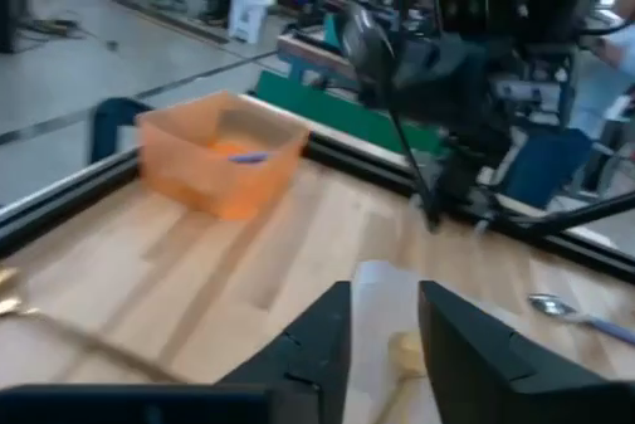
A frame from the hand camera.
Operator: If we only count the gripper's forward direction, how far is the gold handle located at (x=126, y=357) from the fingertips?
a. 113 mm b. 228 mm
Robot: a
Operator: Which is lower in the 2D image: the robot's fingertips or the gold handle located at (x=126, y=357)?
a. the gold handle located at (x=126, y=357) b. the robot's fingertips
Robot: a
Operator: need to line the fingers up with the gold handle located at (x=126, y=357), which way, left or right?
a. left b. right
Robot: a
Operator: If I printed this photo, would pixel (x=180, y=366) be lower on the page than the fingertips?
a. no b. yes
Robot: b
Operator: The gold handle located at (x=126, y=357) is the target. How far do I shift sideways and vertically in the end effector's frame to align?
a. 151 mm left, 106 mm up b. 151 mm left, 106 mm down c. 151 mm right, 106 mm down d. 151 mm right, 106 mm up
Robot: b
